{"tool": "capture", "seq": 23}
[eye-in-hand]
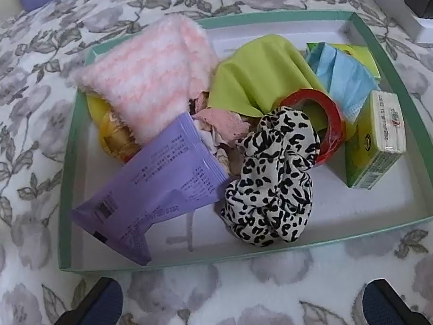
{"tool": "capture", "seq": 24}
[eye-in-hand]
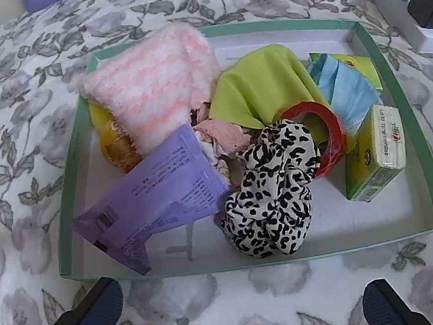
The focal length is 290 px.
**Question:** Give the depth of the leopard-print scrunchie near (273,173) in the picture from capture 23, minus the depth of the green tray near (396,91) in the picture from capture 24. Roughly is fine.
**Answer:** -61 millimeters.

